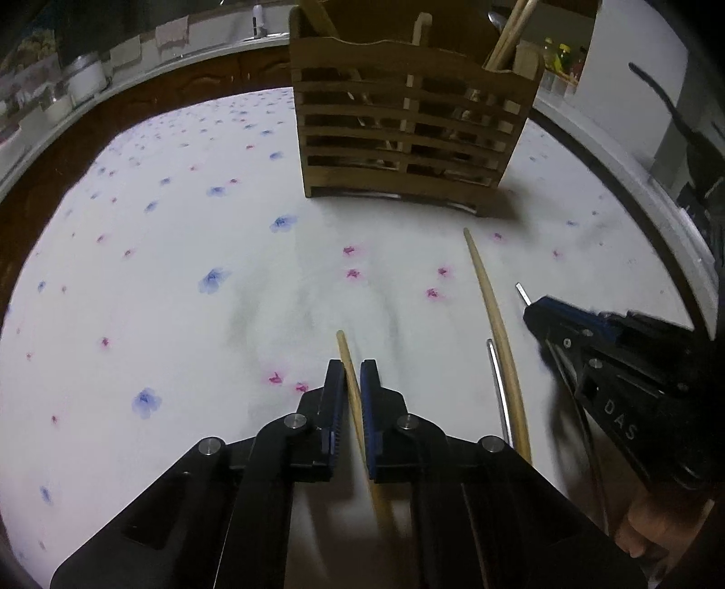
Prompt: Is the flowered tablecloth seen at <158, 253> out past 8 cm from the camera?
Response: Yes

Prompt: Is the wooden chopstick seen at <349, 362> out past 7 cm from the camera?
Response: Yes

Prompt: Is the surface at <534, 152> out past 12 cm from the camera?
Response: Yes

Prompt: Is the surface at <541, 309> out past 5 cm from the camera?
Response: Yes

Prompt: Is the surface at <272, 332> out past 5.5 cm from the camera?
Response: Yes

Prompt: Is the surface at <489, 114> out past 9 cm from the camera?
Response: Yes

